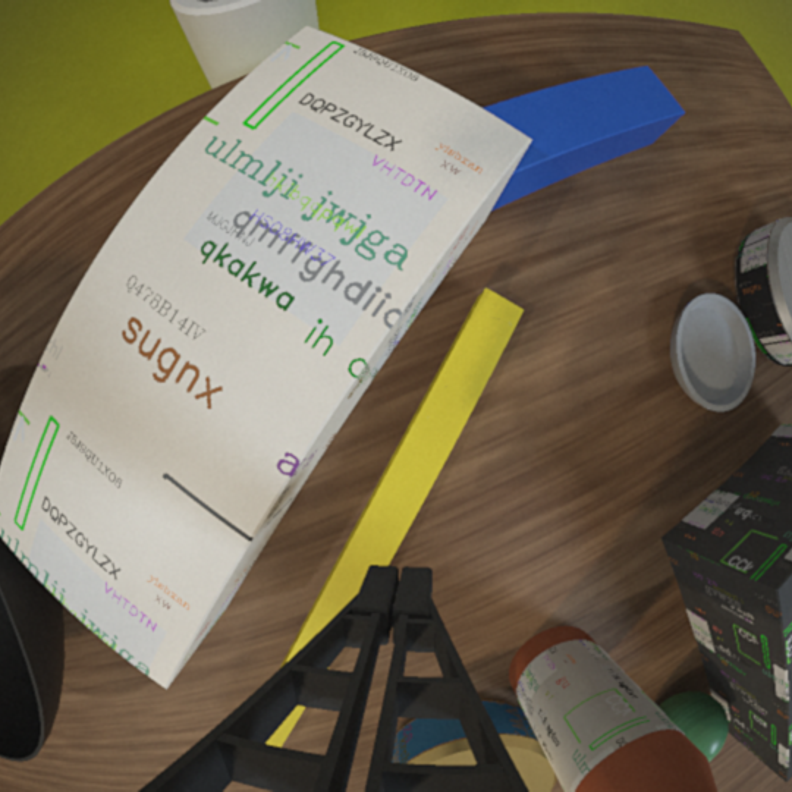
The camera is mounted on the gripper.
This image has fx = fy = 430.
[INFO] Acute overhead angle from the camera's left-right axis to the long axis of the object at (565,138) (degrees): 31°
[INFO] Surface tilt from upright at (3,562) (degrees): 10°
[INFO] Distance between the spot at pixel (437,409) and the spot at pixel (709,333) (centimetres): 15.0 centimetres
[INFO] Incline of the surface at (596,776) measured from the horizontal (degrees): 90°
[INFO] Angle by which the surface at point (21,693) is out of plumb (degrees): 34°
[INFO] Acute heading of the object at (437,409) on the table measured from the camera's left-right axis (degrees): 62°
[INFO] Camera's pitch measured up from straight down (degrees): 2°
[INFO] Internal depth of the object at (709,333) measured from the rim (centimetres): 0.8 centimetres
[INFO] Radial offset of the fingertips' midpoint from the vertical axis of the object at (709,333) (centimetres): 17.6 centimetres
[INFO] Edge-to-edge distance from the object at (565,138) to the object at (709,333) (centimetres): 8.3 centimetres
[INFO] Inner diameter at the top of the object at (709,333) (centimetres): 5.4 centimetres
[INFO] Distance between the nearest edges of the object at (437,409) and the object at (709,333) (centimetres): 8.0 centimetres
